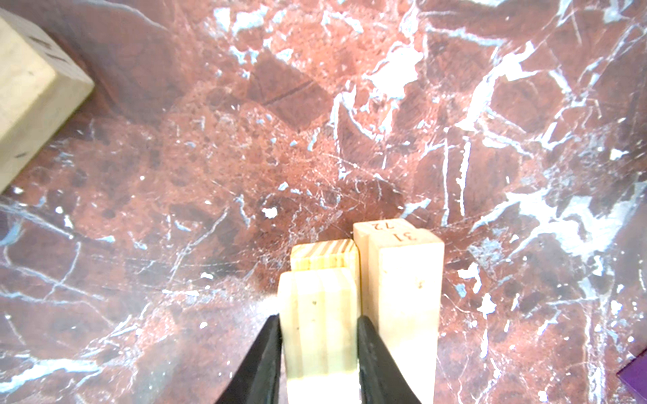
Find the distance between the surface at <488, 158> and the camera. 10.7 centimetres
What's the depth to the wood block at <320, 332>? 8.3 centimetres
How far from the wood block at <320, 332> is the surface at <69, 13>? 14.2 centimetres
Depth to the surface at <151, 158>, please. 9.5 centimetres
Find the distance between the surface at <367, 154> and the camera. 10.2 centimetres
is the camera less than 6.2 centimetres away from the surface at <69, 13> No
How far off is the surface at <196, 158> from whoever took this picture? 9.6 centimetres
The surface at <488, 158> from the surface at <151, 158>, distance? 15.1 centimetres
